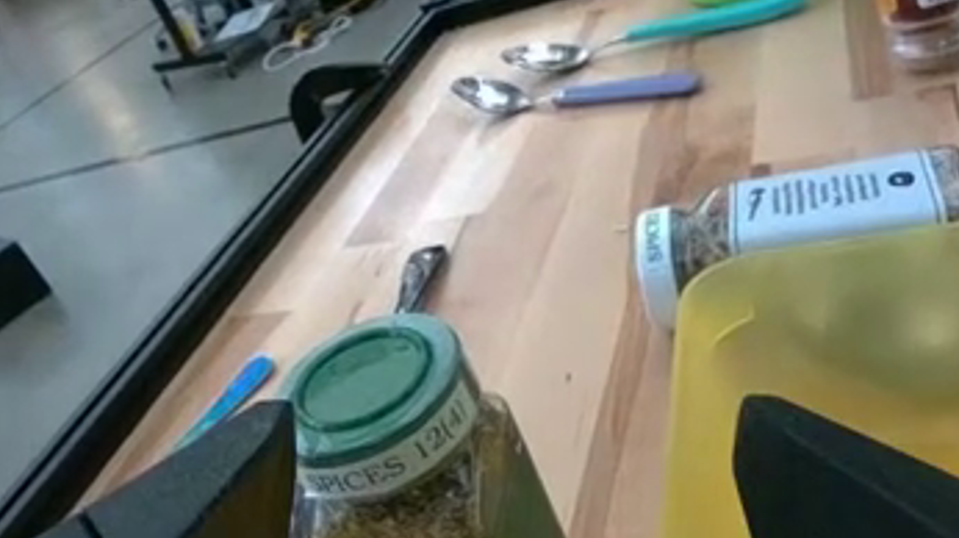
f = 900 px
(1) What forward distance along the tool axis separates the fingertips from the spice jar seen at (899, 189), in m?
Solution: ~0.180m
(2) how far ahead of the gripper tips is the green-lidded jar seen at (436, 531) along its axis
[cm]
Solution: ~6.6cm
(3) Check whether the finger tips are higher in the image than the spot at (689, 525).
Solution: Yes
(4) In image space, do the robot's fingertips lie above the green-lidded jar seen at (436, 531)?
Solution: Yes
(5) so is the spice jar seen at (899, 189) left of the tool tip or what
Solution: No
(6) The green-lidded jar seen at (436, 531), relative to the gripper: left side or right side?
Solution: Left
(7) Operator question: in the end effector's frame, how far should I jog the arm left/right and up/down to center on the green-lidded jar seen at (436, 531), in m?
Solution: 0.010m to the left, then 0.062m down
